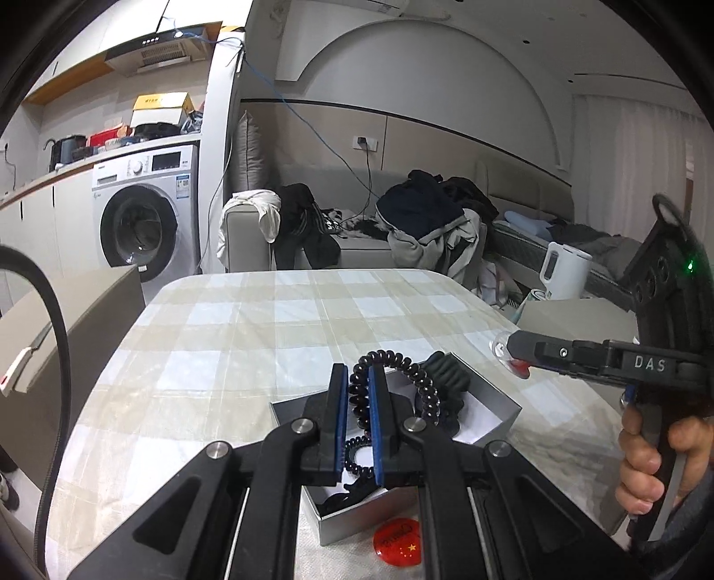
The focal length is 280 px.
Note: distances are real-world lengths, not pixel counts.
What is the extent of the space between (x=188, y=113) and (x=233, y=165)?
1.374 ft

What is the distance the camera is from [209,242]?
118.0 cm

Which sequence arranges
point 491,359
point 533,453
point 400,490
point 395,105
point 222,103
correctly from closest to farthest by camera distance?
point 400,490
point 533,453
point 491,359
point 222,103
point 395,105

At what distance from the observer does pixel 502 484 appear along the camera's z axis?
4.9 cm

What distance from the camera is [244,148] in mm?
1108

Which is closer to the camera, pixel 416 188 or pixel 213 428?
pixel 213 428

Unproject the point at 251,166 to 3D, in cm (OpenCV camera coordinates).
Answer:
(-52.6, -68.9, 117.3)

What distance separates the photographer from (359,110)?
5.107 ft

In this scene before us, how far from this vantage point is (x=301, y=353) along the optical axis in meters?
0.347

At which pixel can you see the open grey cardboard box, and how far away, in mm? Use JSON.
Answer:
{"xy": [500, 413], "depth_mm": 205}

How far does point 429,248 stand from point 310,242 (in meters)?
0.558

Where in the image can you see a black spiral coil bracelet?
(393, 379)

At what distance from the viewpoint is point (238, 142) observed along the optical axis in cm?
108.0

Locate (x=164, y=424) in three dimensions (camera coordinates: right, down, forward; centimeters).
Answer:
(-19.0, 11.9, 20.3)

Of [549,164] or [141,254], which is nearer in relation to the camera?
[141,254]

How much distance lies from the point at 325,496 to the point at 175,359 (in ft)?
0.839

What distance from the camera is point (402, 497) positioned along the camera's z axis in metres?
0.142

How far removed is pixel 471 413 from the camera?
239mm

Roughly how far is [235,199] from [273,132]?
2.586 feet
